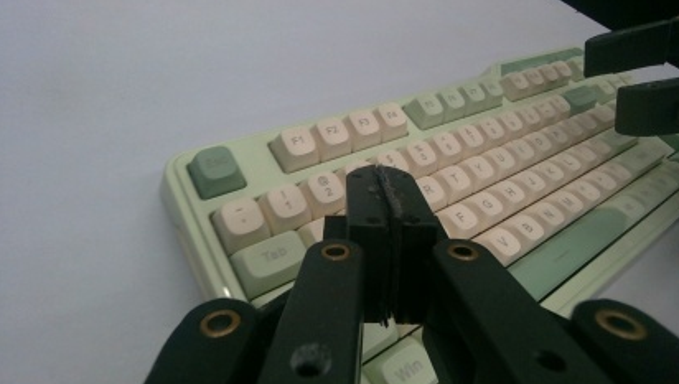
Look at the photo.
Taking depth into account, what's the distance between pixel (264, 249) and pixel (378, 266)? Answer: 6.5 cm
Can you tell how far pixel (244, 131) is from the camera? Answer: 21.5 cm
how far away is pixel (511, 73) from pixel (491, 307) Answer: 23.1 cm
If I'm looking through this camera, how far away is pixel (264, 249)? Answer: 13.2 cm
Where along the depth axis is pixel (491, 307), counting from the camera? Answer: 5.8 cm
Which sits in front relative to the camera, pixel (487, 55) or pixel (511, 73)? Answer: pixel (511, 73)
